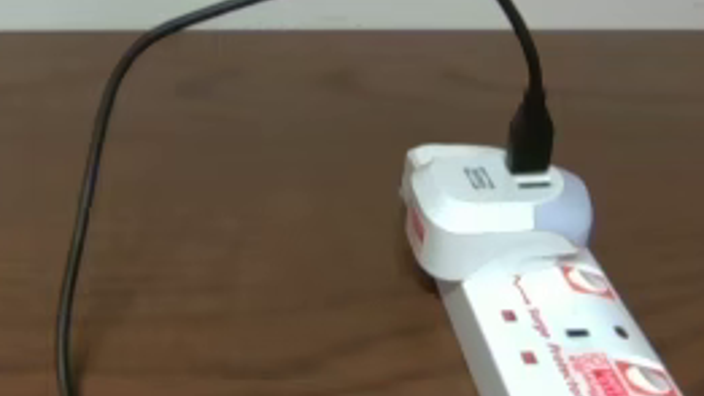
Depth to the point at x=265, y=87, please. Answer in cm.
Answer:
53.9 cm
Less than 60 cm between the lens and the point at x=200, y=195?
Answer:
Yes
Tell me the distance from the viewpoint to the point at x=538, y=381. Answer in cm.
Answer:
31.1 cm
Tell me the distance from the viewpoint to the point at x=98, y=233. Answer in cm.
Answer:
40.2 cm
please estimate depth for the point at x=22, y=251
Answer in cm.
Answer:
38.5 cm
